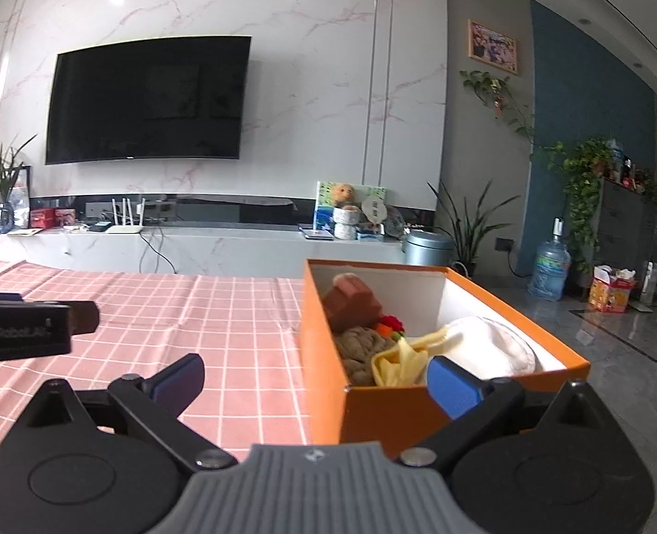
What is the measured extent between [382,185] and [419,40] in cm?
99.2

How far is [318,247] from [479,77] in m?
1.589

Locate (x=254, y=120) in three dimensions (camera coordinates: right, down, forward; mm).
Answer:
(-402, -806, 1760)

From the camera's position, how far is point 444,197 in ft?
6.849

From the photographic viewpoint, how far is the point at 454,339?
33.7cm

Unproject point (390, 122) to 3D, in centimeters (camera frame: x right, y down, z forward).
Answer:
(36.9, -85.1, 190.0)

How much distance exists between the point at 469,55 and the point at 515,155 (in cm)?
76.8

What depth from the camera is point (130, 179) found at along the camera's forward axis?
1.705 meters

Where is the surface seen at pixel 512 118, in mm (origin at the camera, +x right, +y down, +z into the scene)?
(1288, -1038, 2030)

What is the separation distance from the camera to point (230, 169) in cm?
180.8

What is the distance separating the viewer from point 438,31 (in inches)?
70.11

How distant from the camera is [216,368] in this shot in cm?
38.7

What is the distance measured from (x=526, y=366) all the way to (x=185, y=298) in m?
0.542

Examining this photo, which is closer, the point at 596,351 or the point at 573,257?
the point at 596,351

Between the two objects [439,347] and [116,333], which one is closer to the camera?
[439,347]

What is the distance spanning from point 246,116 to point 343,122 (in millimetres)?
541

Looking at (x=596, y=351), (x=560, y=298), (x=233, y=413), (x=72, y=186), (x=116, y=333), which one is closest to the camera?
(x=233, y=413)

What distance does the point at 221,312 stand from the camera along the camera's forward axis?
21.46 inches

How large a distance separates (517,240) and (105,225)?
106.98 inches

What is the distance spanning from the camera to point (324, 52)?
5.643ft

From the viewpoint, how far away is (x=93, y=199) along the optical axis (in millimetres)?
1684

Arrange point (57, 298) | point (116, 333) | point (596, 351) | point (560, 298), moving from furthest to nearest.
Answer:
point (560, 298), point (596, 351), point (57, 298), point (116, 333)

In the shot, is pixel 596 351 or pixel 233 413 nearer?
pixel 233 413
